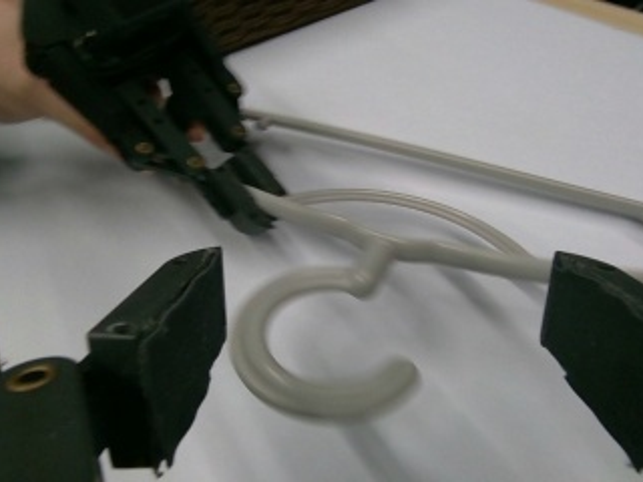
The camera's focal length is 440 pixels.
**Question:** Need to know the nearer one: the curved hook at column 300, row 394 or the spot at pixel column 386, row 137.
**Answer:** the curved hook at column 300, row 394

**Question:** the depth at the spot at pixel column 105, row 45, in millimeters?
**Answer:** 193 mm

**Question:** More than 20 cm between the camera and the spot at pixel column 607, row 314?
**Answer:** nope

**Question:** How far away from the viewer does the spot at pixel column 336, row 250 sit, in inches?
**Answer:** 9.4 in

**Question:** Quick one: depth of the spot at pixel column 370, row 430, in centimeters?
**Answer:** 17.6 cm

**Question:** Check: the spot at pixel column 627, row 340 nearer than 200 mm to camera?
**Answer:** yep

